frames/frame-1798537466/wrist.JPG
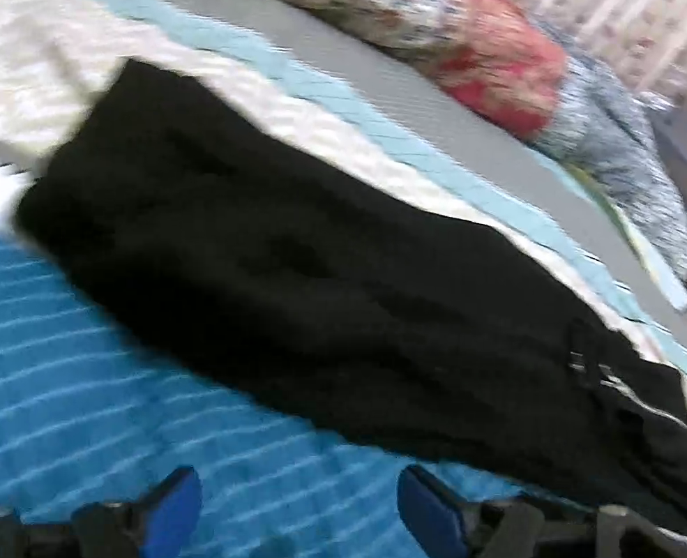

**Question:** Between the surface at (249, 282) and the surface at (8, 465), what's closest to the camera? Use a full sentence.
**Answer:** Looking at the surface at (249, 282) and the surface at (8, 465), what sits nearer the lens is the surface at (8, 465).

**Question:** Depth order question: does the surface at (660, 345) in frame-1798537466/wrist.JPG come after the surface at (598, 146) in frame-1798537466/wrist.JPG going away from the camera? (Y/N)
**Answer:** N.

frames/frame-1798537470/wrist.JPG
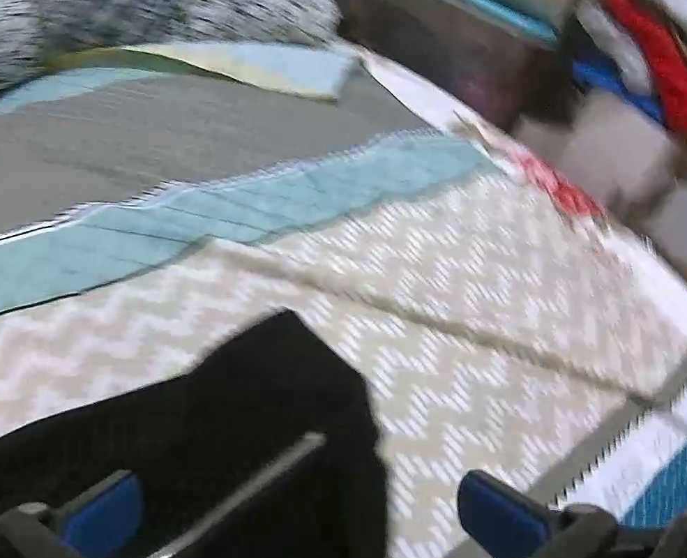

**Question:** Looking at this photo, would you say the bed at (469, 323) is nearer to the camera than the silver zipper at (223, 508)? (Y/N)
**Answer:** N.

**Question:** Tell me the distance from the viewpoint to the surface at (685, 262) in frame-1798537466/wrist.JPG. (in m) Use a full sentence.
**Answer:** Measured from the camera, the surface at (685, 262) in frame-1798537466/wrist.JPG is 0.911 metres away.

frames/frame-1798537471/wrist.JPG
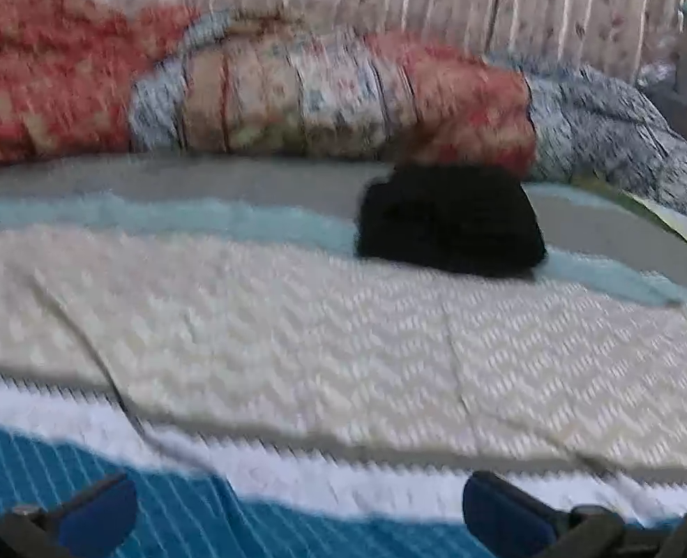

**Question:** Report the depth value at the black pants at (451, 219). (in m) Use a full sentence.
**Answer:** The depth at the black pants at (451, 219) is 0.538 metres.

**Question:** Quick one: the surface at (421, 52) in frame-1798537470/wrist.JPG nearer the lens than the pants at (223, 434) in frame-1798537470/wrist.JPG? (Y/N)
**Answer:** N.

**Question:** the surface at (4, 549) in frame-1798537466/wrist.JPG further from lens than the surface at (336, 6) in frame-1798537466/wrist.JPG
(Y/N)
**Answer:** N.

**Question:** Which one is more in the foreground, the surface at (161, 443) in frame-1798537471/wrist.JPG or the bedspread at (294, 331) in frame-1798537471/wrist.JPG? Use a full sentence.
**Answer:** Checking the surface at (161, 443) in frame-1798537471/wrist.JPG against the bedspread at (294, 331) in frame-1798537471/wrist.JPG, the one with less depth is the surface at (161, 443) in frame-1798537471/wrist.JPG.

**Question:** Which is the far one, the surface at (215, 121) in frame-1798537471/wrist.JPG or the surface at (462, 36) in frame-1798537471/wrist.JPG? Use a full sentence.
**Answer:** Between the surface at (462, 36) in frame-1798537471/wrist.JPG and the surface at (215, 121) in frame-1798537471/wrist.JPG, the one that lies farther from the camera is the surface at (462, 36) in frame-1798537471/wrist.JPG.

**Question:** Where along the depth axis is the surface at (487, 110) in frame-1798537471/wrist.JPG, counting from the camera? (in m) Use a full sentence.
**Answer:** The camera sees the surface at (487, 110) in frame-1798537471/wrist.JPG at a depth of 0.791 metres.

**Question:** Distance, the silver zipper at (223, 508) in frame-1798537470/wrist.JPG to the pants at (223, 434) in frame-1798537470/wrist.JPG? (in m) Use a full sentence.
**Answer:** Taking depth into account, the silver zipper at (223, 508) in frame-1798537470/wrist.JPG and the pants at (223, 434) in frame-1798537470/wrist.JPG are 0.043 metres apart.

